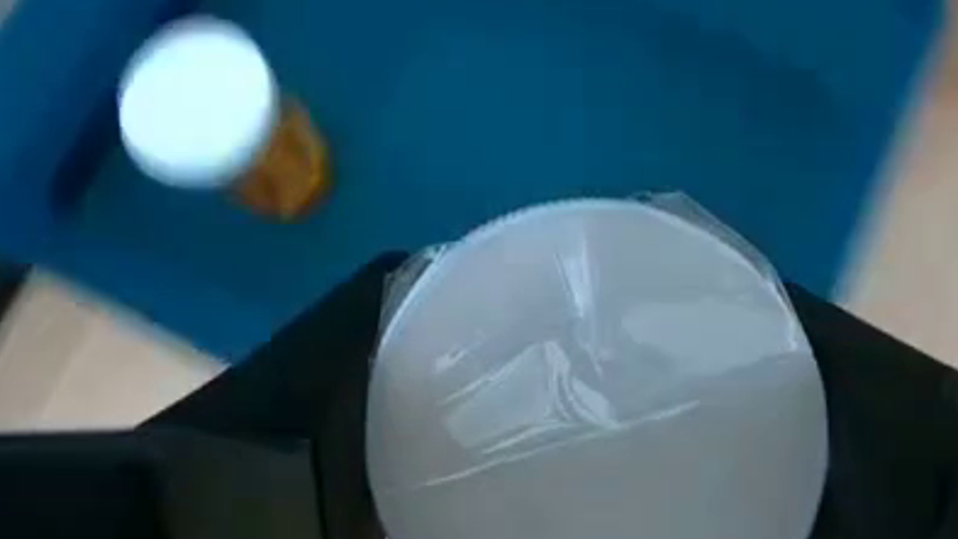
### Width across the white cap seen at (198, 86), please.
4.4 centimeters wide.

